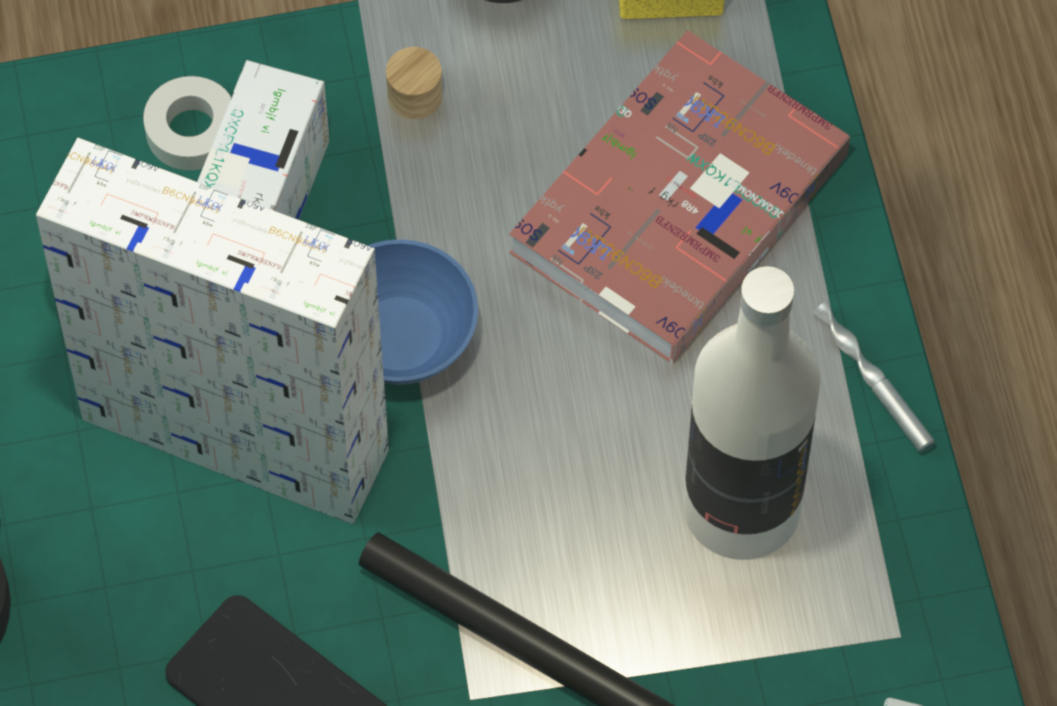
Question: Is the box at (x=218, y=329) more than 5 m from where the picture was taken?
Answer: No

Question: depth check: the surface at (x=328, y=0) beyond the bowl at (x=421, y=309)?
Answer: Yes

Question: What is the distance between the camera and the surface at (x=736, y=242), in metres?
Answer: 2.62 m

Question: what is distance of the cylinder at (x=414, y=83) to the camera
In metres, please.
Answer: 2.67 m

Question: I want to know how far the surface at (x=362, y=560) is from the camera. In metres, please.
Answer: 2.53 m

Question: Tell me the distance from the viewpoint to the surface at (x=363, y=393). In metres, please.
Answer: 2.45 m

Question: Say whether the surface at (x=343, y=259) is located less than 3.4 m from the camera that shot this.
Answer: Yes

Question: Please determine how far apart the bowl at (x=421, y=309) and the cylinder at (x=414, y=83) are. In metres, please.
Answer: 0.16 m

